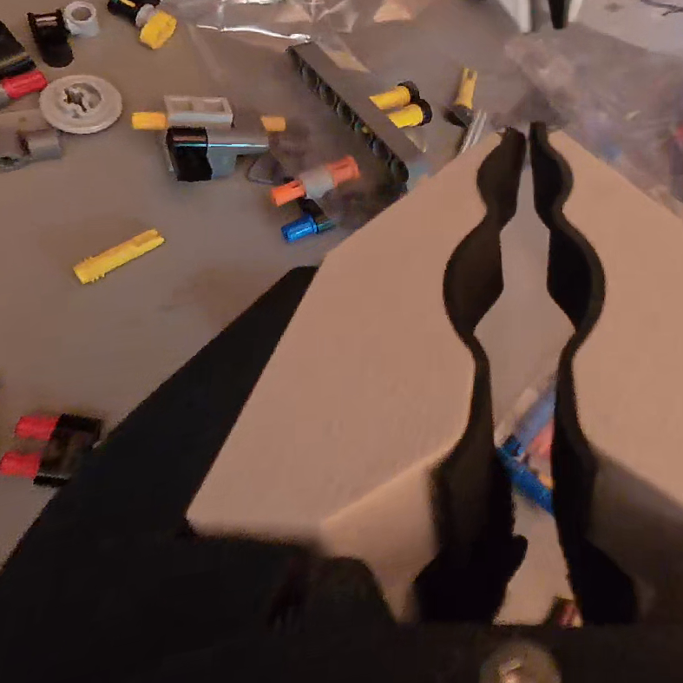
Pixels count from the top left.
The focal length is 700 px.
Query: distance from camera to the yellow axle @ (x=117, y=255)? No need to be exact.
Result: about 20 cm
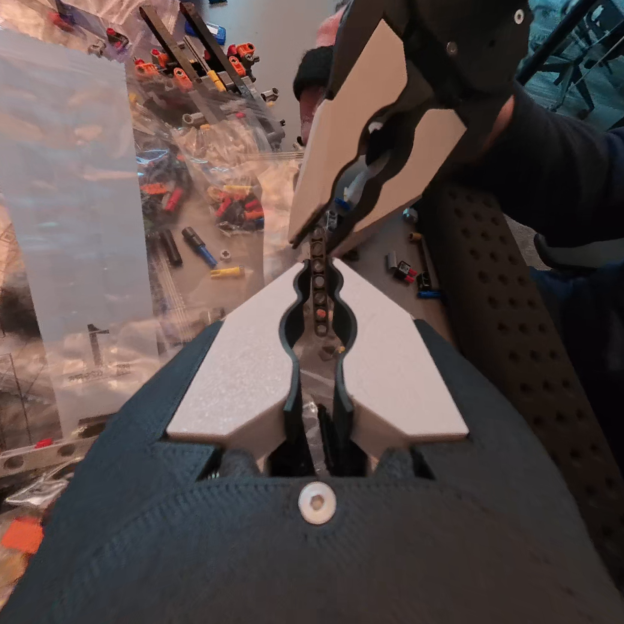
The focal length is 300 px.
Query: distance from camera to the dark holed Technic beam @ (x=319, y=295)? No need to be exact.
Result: about 14 cm
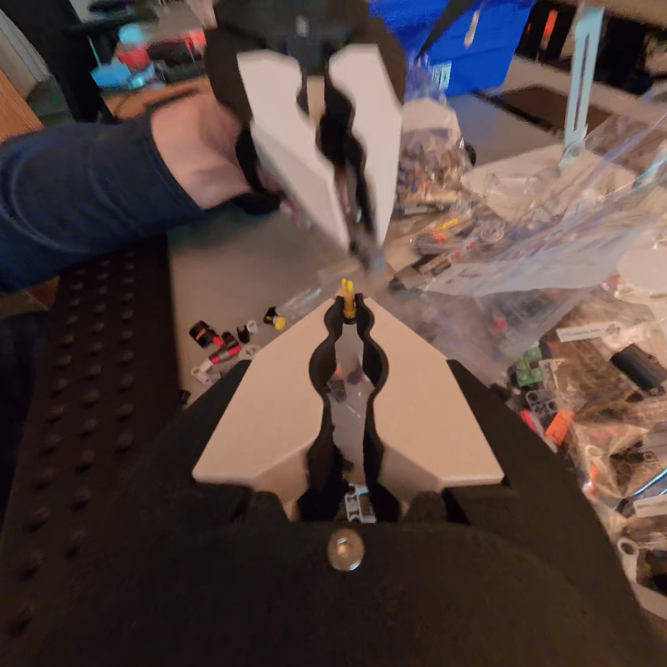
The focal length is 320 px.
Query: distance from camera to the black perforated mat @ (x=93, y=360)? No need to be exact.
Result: about 24 cm
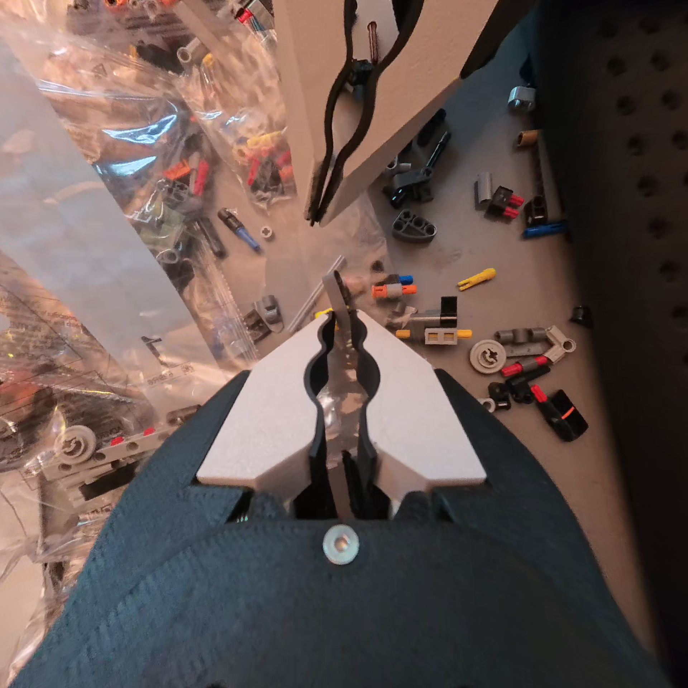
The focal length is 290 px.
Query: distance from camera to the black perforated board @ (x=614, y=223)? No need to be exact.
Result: about 14 cm
